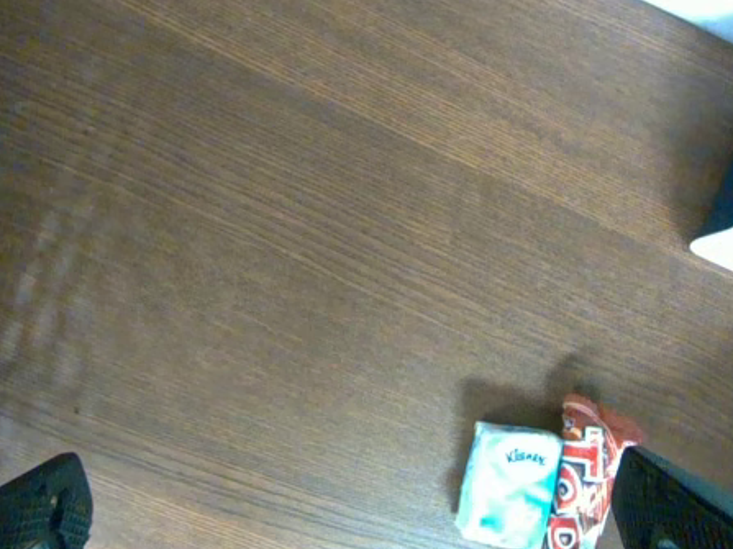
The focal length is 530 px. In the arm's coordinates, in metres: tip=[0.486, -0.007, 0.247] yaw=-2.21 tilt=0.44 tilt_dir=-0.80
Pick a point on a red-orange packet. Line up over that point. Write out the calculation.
Red-orange packet: at (600, 431)
Spot straight below the gripper: (324, 336)
Offset right in the picture ≈ 0.174 m
Offset up in the picture ≈ -0.056 m
Picture right, in the arm's axes = (cos(yaw), sin(yaw)) = (cos(-2.21), sin(-2.21)) = (-0.597, -0.803)
Picture up, in the arm's axes = (-sin(yaw), cos(yaw)) = (0.803, -0.597)
Move = offset right · picture right + offset up · picture up = 0.174 · (-0.597, -0.803) + (-0.056) · (0.803, -0.597) = (-0.149, -0.106) m
Goal = tip + move = (0.486, -0.007) + (-0.149, -0.106) = (0.337, -0.113) m
Length of the move = √((-0.149)² + (-0.106)²) = 0.183 m
Lined up to begin with (within 0.02 m)? 0.183 ≥ 0.02, so no
